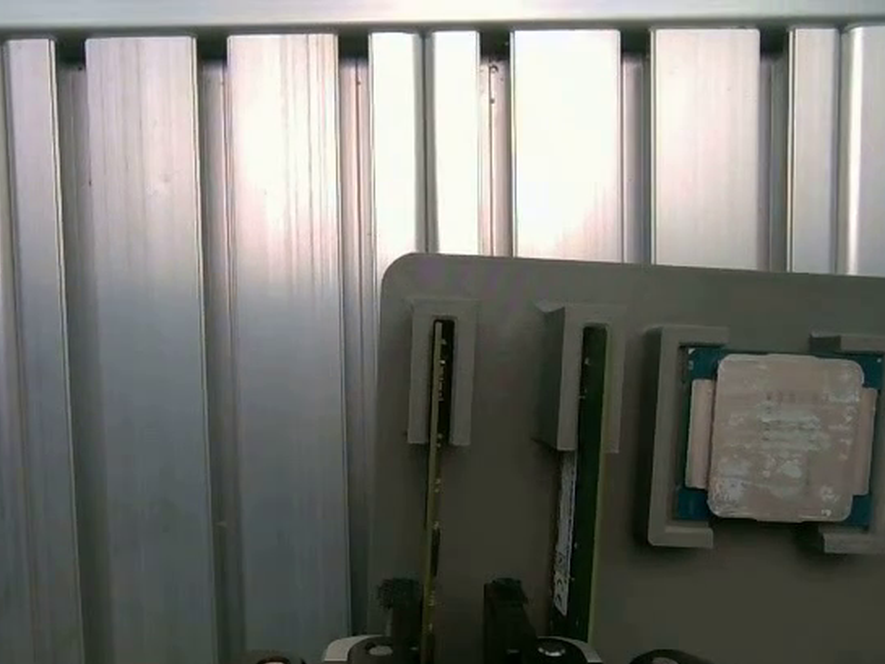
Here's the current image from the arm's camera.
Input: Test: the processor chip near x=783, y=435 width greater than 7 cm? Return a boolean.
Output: false
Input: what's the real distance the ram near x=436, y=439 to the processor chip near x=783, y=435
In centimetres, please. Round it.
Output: 9
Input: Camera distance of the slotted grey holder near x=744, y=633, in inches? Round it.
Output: 7
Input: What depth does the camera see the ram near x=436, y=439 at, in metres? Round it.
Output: 0.15
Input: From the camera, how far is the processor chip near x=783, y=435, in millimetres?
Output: 162
